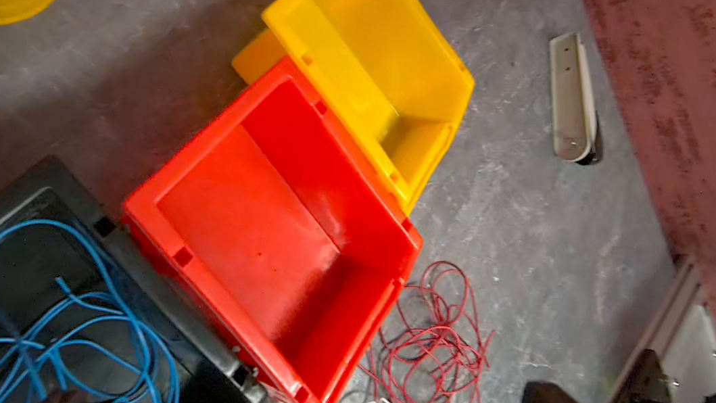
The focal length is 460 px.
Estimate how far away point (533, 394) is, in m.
0.09
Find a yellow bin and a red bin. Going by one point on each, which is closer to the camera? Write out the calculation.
Yellow bin: pixel (347, 22), depth: about 37.1 cm
Red bin: pixel (270, 219), depth: about 31.8 cm
Depths: 31.8 < 37.1
Answer: red bin
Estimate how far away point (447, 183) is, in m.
0.43
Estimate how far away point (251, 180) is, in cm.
31.5
